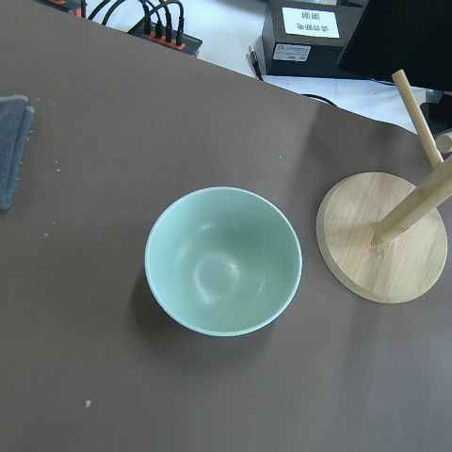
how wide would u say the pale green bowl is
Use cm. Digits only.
13

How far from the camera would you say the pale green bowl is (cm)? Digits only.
42

